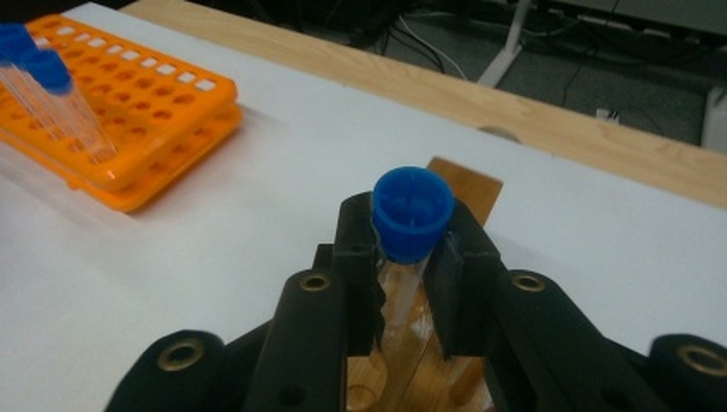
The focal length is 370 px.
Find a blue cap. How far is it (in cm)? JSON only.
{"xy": [412, 193], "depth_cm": 9.3}
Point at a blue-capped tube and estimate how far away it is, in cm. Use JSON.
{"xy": [74, 115], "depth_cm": 20.9}
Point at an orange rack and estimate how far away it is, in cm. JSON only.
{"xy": [165, 107], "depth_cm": 26.9}
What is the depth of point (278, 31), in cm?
47.9
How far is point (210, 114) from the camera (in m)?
0.276
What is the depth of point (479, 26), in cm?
175.2
